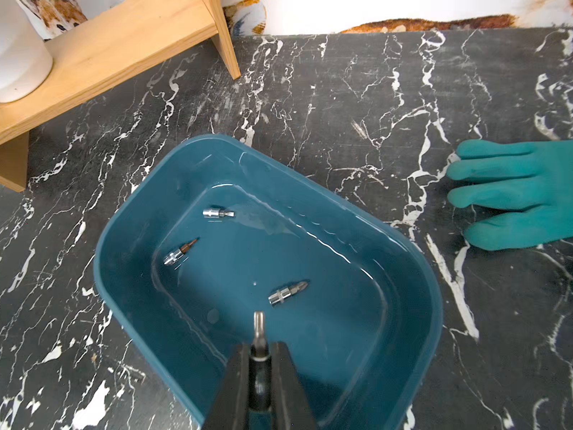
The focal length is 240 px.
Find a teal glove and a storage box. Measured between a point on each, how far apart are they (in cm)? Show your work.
Teal glove: pixel (540, 193), depth ≈ 19.6 cm
Storage box: pixel (127, 238), depth ≈ 23.0 cm
Difference in the image plane ≈ 35.8 cm
Depth difference = 23.0 - 19.6 = 3.4 cm
Total distance = sqrt(difference in the image plane^2 + depth difference^2) = sqrt(35.8^2 + 3.4^2) = 36.0 cm
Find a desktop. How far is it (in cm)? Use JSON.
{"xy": [335, 92], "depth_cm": 30.5}
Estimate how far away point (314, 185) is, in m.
0.189
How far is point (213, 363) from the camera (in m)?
0.205
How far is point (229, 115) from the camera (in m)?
0.329
